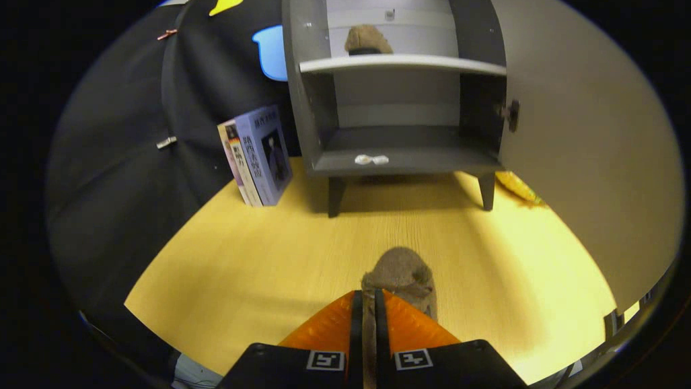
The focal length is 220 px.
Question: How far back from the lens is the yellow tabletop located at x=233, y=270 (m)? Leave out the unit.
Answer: 0.338

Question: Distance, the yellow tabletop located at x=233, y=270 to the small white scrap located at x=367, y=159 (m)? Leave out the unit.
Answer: 0.330

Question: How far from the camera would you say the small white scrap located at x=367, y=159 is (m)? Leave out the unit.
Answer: 0.377

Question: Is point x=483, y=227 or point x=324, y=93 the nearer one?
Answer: point x=483, y=227

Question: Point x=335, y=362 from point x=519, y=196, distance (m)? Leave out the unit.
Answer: 0.549

